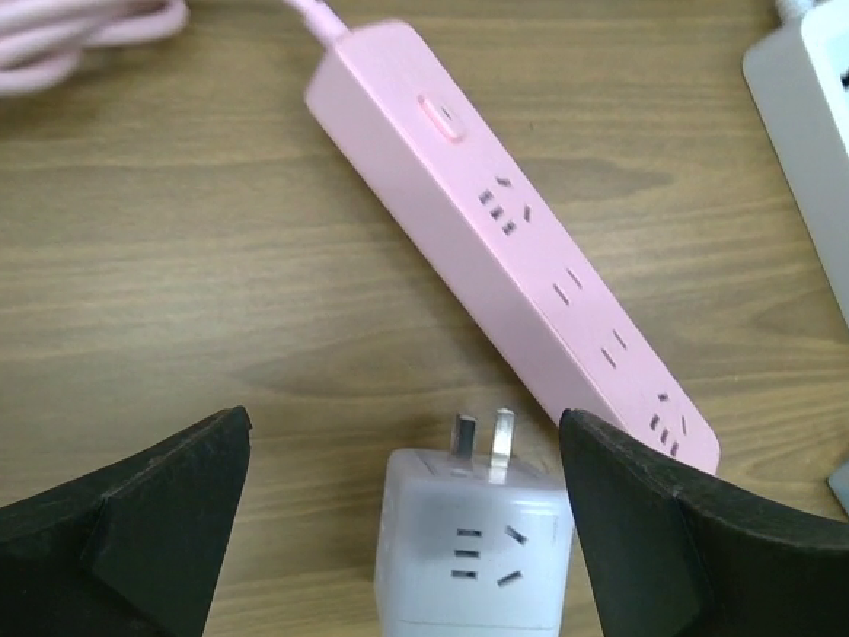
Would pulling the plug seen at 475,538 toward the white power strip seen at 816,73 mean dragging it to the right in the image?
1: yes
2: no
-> 1
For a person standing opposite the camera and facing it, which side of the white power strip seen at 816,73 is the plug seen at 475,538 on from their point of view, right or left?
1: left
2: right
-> 2
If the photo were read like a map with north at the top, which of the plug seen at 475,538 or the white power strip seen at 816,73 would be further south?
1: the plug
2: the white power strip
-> 1
